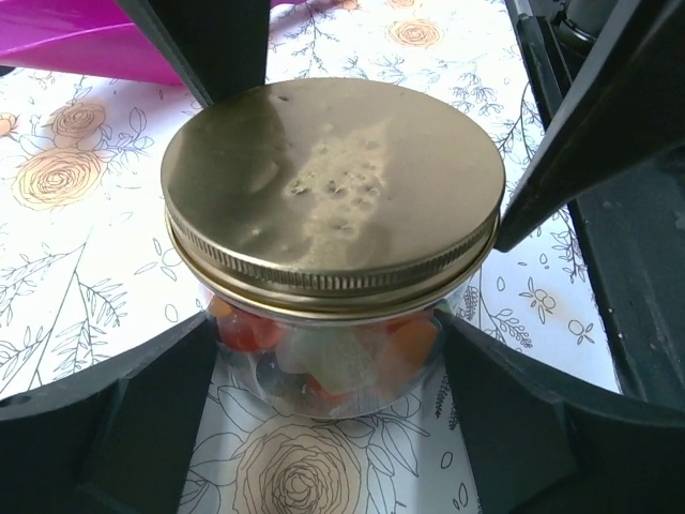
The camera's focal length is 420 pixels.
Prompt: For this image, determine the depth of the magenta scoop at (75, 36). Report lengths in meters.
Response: 0.173 meters.

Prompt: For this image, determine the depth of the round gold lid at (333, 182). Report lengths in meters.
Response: 0.086 meters.

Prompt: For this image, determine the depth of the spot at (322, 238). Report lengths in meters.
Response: 0.077 meters.

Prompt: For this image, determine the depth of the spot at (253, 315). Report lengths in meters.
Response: 0.088 meters.

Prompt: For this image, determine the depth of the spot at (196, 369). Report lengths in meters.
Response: 0.123 meters.

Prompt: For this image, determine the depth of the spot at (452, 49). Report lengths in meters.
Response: 0.231 meters.

